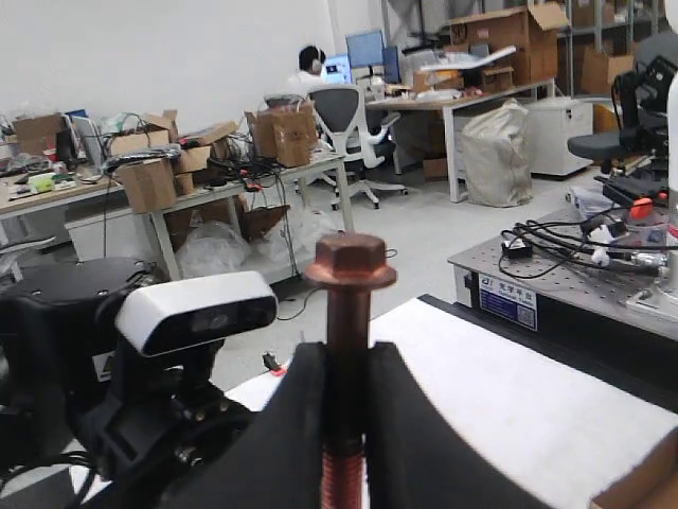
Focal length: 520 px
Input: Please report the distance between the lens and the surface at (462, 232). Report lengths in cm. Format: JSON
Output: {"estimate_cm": 336.8}
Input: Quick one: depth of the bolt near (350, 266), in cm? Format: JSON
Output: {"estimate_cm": 9.6}
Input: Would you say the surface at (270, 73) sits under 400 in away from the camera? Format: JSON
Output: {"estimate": true}
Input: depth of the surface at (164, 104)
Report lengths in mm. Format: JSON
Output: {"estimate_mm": 4254}
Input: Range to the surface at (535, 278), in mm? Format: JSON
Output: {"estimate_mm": 852}
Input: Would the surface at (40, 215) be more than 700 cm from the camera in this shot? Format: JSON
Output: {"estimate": false}
